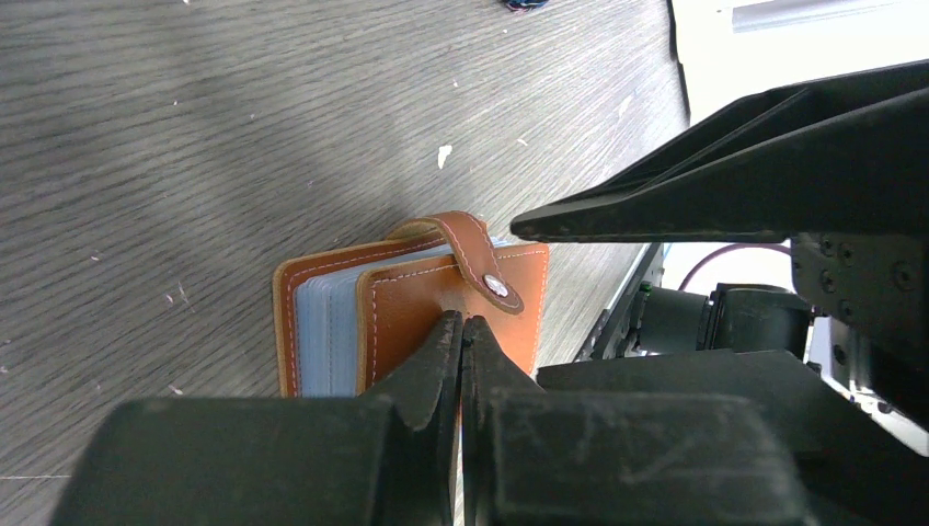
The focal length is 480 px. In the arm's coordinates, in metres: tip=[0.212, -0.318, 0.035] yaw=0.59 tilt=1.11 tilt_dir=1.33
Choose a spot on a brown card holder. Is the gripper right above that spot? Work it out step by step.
Brown card holder: pixel (482, 282)
Where the gripper would land: (386, 306)
Gap right in the picture ≈ 0.007 m
Gap up in the picture ≈ 0.012 m
Picture right, in the arm's axes = (cos(yaw), sin(yaw)) = (cos(0.59), sin(0.59)) = (0.831, 0.556)
Picture up, in the arm's axes = (-sin(yaw), cos(yaw)) = (-0.556, 0.831)
Move = gap right * picture right + gap up * picture up = 0.007 * (0.831, 0.556) + 0.012 * (-0.556, 0.831) = (-0.001, 0.014) m
Target = tip + move = (0.212, -0.318) + (-0.001, 0.014) = (0.211, -0.304) m
Distance to move = sqrt((-0.001)^2 + 0.014^2) = 0.014 m
Lined up (within 0.02 m)? 0.014 < 0.02, so yes
